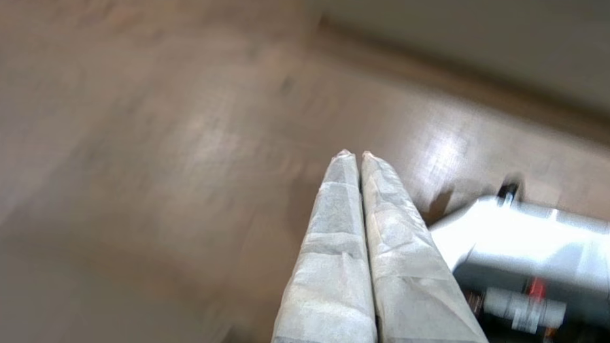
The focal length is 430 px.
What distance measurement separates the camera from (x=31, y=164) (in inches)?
40.17

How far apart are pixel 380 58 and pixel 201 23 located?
1.339ft

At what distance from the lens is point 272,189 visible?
0.966 meters

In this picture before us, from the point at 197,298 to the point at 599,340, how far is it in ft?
2.645

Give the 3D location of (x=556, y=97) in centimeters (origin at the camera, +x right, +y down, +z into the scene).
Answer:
(55.1, -16.2, 91.3)

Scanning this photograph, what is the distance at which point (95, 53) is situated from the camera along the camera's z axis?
1.003 m

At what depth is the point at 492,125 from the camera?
3.019 ft

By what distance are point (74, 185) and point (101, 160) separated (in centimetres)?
8.9

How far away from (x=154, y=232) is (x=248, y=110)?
0.357m

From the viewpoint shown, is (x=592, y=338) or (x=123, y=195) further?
(x=123, y=195)

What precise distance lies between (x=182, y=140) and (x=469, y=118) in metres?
0.643

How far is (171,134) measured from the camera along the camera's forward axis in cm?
98.9

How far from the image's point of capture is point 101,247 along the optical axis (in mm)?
1001

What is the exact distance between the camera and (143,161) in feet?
3.266

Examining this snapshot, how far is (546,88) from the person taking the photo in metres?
0.890

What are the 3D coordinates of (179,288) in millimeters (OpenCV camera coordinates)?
(-289, 271, 982)

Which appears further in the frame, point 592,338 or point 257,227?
point 257,227

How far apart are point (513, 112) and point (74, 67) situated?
1.002 m

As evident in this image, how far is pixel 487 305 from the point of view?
688mm

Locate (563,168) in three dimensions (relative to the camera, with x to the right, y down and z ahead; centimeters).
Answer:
(57.3, -0.7, 91.5)
